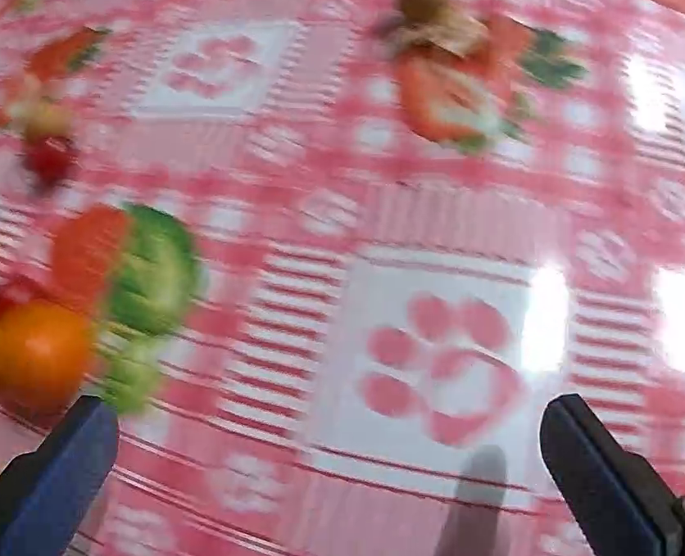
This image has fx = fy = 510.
Question: Could you check if point <24, 553> is closer to the camera than 20 mm?
Answer: No

Question: dist point <180, 325> to point <433, 551>?
Answer: 108 mm

Question: distance from camera to point <306, 324>?
Answer: 158 mm

Question: Between point <133, 337> and point <433, 551>, which is nearer the lens?
Answer: Point <433, 551>

